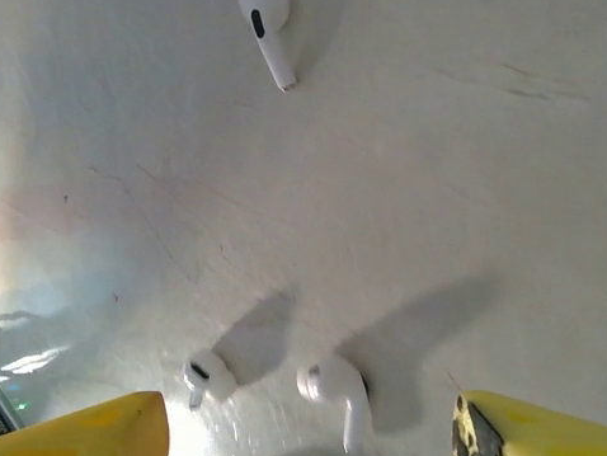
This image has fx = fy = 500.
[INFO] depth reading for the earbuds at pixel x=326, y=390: 15.3 centimetres
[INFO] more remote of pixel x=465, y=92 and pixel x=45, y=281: pixel x=45, y=281
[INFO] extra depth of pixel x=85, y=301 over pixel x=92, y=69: 4.2 centimetres
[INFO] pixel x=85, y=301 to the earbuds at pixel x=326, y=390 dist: 16.7 centimetres
